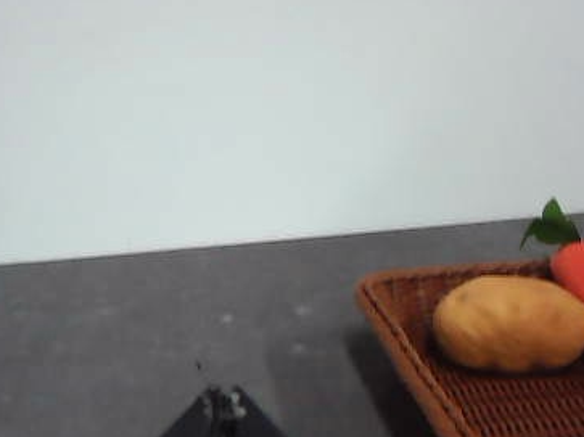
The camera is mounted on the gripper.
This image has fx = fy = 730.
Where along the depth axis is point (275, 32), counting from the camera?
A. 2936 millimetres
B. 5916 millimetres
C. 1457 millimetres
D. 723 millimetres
D
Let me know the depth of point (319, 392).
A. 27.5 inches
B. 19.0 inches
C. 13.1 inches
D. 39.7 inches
B
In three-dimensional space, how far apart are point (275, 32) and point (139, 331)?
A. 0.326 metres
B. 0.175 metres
A
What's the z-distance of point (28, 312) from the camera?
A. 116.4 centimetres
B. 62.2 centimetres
B
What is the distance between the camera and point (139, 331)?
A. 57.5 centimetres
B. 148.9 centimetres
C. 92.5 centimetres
A
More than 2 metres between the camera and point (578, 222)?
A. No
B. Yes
A
